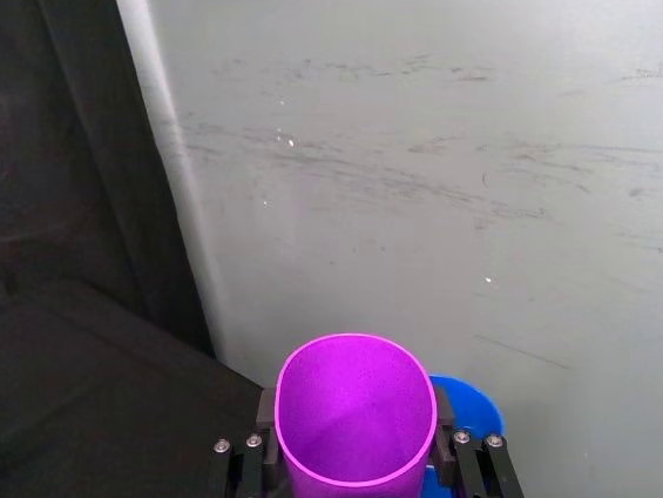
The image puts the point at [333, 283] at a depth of 775 mm.
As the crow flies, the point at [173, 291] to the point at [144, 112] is 354 mm.
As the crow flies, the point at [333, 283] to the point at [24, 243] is 501 mm.
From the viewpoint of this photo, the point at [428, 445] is 133 mm away.
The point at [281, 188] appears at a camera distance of 765 mm.
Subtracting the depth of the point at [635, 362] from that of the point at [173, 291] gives 443 mm.
